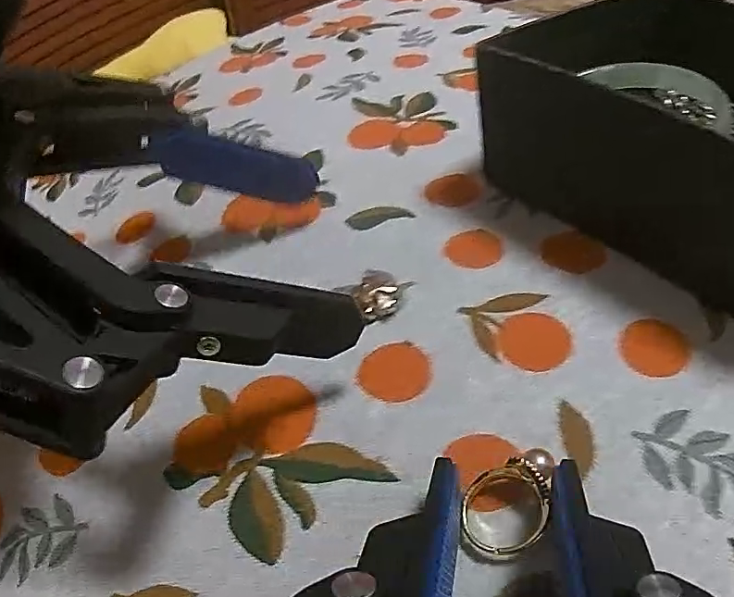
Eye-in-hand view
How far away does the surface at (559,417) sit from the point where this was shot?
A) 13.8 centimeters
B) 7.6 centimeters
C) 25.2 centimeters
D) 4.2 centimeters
A)
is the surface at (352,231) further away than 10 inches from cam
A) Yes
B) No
B)
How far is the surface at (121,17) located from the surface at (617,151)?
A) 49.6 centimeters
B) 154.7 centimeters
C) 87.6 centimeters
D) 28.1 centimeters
C)
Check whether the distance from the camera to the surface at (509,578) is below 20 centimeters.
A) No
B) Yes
B)
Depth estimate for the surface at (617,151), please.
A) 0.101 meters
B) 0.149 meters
B)
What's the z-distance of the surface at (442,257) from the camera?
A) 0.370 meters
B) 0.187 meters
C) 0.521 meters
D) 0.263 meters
B)
